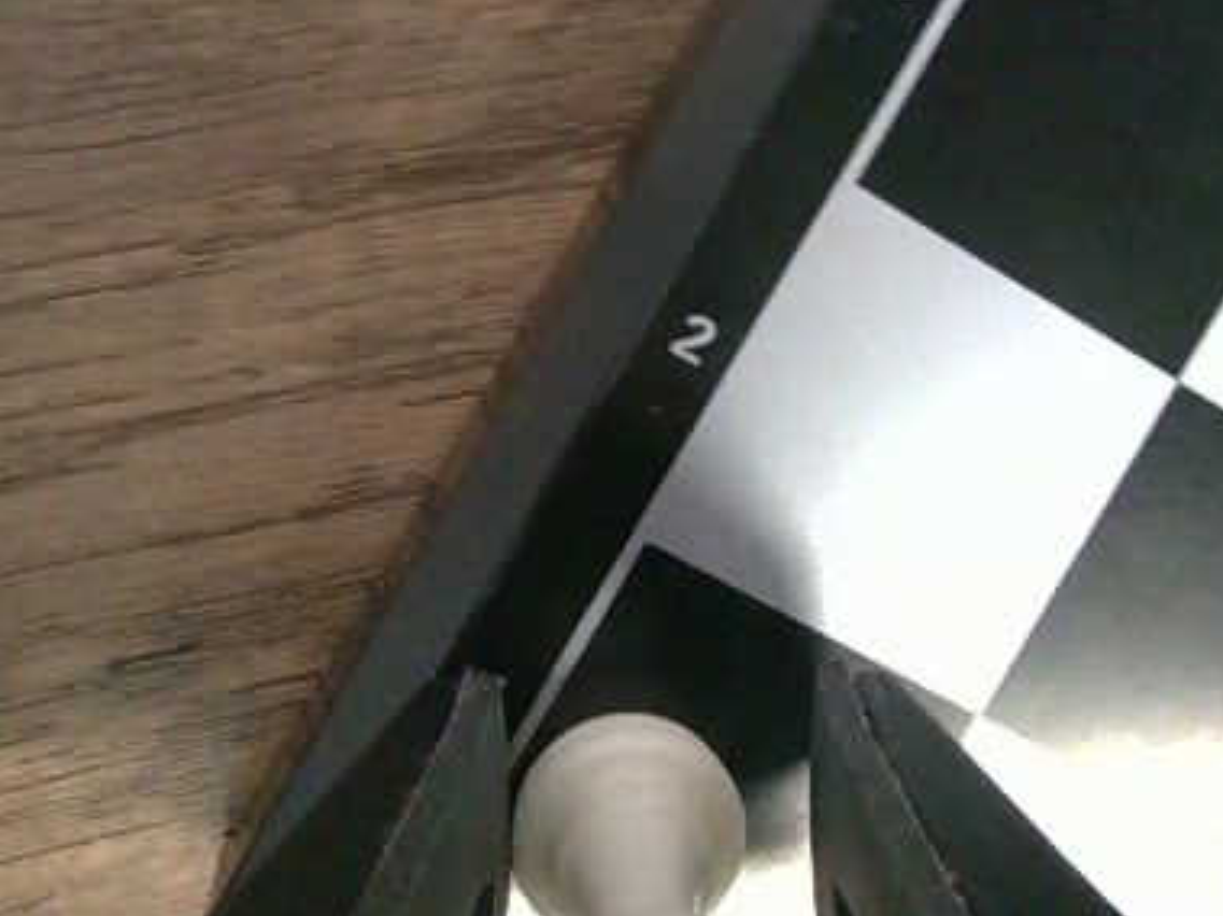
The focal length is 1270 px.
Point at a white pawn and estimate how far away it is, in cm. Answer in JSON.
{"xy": [630, 833], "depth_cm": 9.2}
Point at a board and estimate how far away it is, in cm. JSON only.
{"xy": [1153, 349], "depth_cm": 10.1}
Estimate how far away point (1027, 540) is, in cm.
10.1
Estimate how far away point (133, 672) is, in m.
0.110
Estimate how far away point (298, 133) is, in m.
0.106
